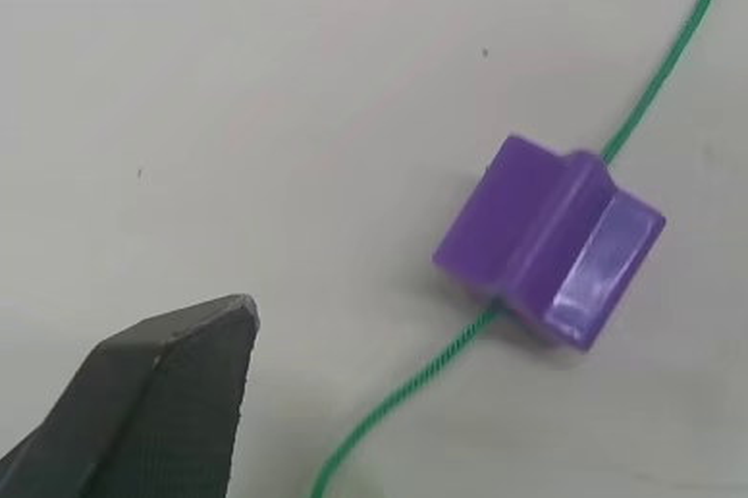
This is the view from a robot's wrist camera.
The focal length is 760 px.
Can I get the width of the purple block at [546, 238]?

3 cm.

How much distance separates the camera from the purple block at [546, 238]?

13 cm.

